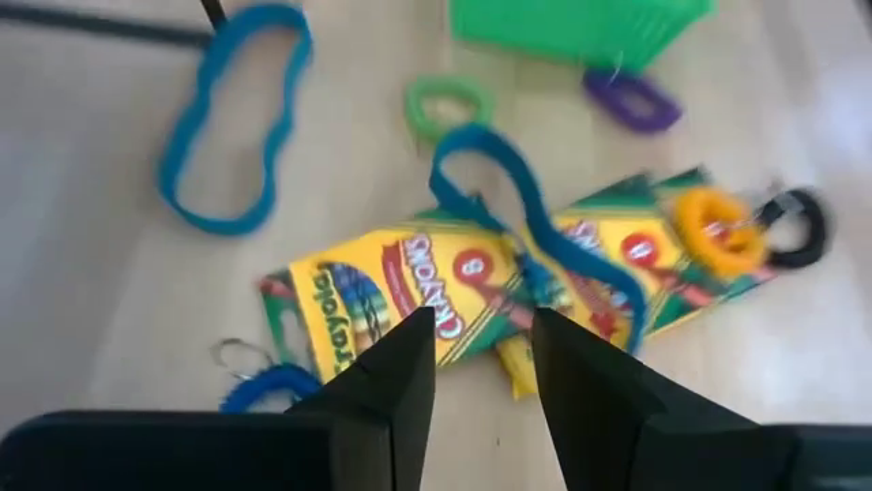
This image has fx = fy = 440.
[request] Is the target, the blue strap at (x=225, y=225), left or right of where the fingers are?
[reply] left
